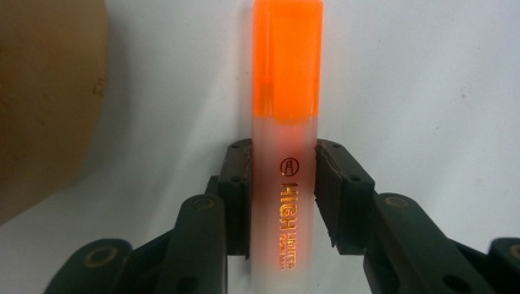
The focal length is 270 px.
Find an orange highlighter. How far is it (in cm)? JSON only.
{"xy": [287, 18], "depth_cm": 7.2}
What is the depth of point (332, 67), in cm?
10.5
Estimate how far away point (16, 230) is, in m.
0.095
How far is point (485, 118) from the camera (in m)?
0.126
